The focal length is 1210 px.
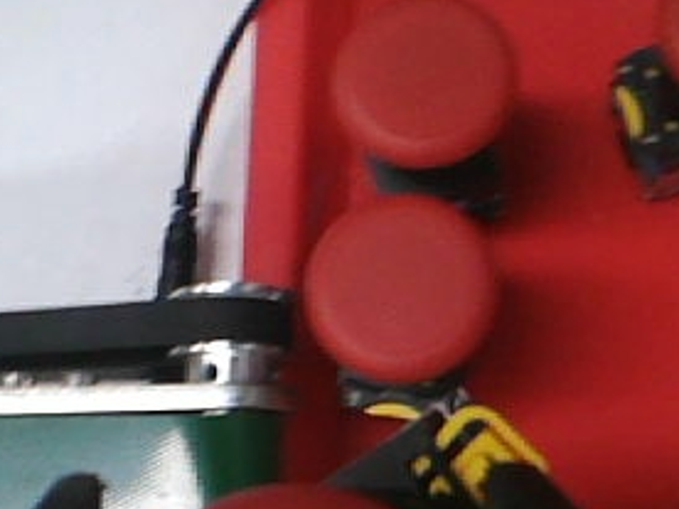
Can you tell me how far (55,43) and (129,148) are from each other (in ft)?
0.136

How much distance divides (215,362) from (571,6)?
15.7 cm

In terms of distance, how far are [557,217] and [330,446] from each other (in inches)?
3.40

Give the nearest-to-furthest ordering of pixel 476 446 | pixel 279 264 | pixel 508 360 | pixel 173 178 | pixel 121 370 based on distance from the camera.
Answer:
pixel 476 446 → pixel 121 370 → pixel 279 264 → pixel 508 360 → pixel 173 178

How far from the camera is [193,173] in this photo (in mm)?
319

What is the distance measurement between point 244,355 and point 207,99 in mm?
93

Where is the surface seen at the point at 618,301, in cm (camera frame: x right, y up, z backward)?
(7.2, -1.2, -31.6)

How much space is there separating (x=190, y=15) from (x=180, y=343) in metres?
0.135

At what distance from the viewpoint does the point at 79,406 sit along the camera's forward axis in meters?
0.245

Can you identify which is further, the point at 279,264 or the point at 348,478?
the point at 279,264

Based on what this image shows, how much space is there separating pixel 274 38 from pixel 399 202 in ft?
0.279

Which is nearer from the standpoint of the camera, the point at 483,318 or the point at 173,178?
the point at 483,318

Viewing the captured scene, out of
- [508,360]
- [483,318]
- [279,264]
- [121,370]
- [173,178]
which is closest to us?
[483,318]

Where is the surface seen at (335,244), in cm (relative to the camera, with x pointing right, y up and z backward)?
(-0.1, 0.2, -24.4)

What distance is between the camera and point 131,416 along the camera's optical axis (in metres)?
0.244

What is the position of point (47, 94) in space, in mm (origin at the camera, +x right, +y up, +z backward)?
(-84, 46, -347)

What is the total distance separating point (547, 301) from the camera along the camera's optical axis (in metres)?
0.317

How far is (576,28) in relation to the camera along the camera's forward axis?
337mm

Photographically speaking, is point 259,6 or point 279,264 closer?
point 279,264

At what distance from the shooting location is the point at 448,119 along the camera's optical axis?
251 mm

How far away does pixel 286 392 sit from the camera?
25.2cm

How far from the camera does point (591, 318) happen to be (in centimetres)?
31.5

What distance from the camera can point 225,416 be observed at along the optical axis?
0.798 ft
